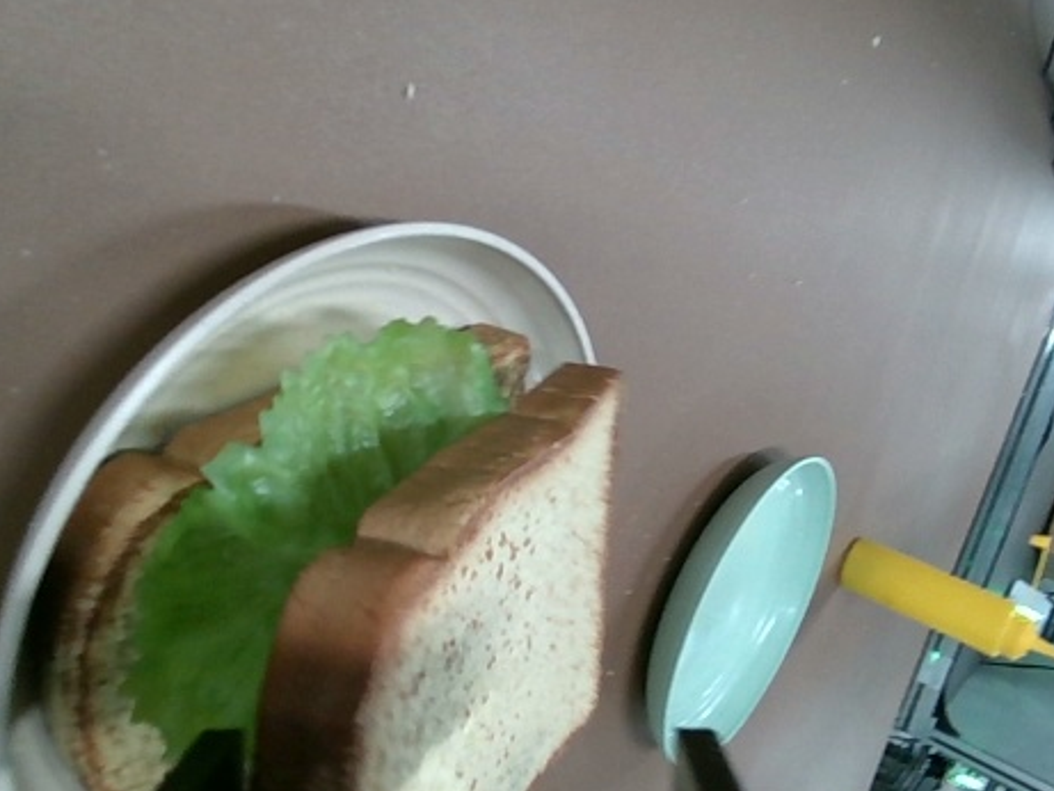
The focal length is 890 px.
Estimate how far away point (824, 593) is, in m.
0.767
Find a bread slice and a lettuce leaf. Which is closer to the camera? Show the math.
Bread slice: pixel (435, 661), depth ≈ 13.4 cm
Lettuce leaf: pixel (360, 414), depth ≈ 19.6 cm
Compare the depths: 13.4 < 19.6
Closer: bread slice
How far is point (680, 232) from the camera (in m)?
0.360
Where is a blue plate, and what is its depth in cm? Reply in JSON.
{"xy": [751, 570], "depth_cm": 55.6}
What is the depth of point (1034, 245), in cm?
101.4
